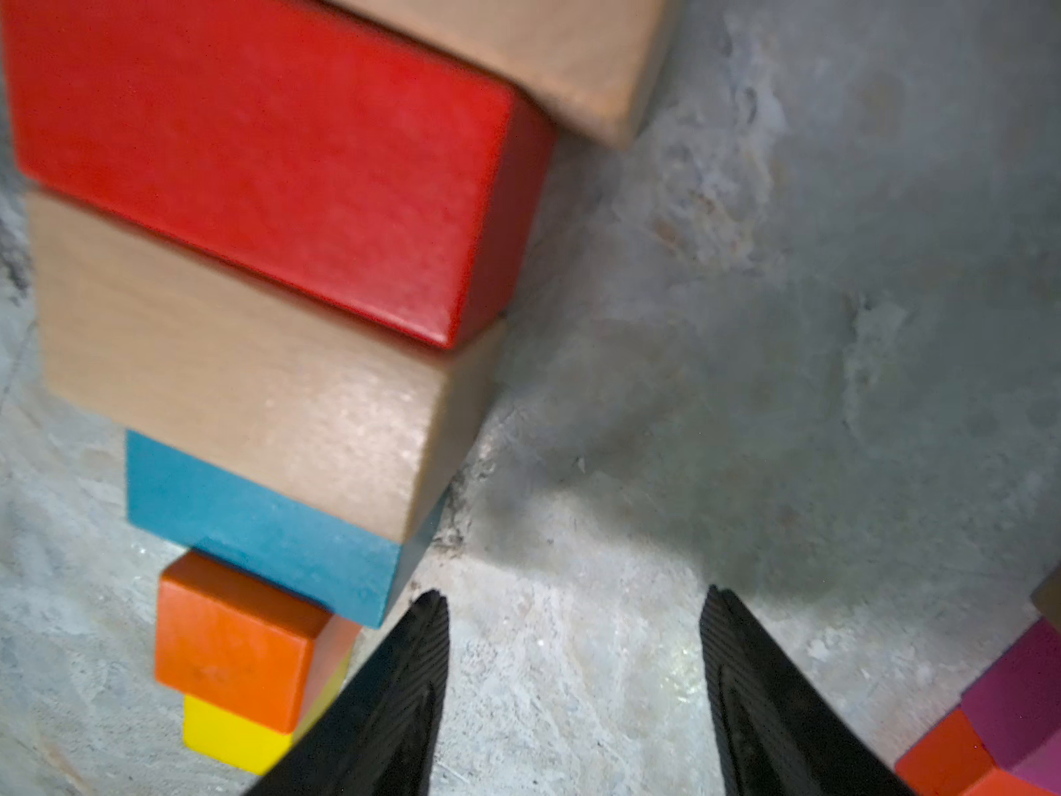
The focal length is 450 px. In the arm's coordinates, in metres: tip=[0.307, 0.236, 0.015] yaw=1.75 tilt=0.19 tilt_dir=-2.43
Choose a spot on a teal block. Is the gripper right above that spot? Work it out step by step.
Teal block: at (201, 507)
Where the gripper would land: (576, 604)
Error right in the picture: about -0.062 m
Error up in the picture: about 0.036 m
Picture right, in the arm's axes = (cos(yaw), sin(yaw)) = (cos(1.75), sin(1.75)) = (-0.178, 0.984)
Picture up, in the arm's axes = (-sin(yaw), cos(yaw)) = (-0.984, -0.178)
Move = error right * picture right + error up * picture up = -0.062 * (-0.178, 0.984) + 0.036 * (-0.984, -0.178) = (-0.024, -0.067) m
Target = tip + move = (0.307, 0.236) + (-0.024, -0.067) = (0.283, 0.169) m
Distance to move = sqrt((-0.024)^2 + (-0.067)^2) = 0.071 m
Lined up (within 0.02 m)? 0.071 >= 0.02, so no
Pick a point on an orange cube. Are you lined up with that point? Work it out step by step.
Orange cube: at (250, 648)
Where the gripper would land: (576, 604)
Error right in the picture: about -0.056 m
Error up in the picture: about 0.012 m, after correcting for the viewing angle (in raw pixels, the point is below the landing spot)
Picture right, in the arm's axes = (cos(yaw), sin(yaw)) = (cos(1.75), sin(1.75)) = (-0.178, 0.984)
Picture up, in the arm's axes = (-sin(yaw), cos(yaw)) = (-0.984, -0.178)
Move = error right * picture right + error up * picture up = -0.056 * (-0.178, 0.984) + 0.012 * (-0.984, -0.178) = (-0.002, -0.057) m
Target = tip + move = (0.307, 0.236) + (-0.002, -0.057) = (0.305, 0.179) m
Distance to move = sqrt((-0.002)^2 + (-0.057)^2) = 0.057 m
Lined up (within 0.02 m)? 0.057 >= 0.02, so no
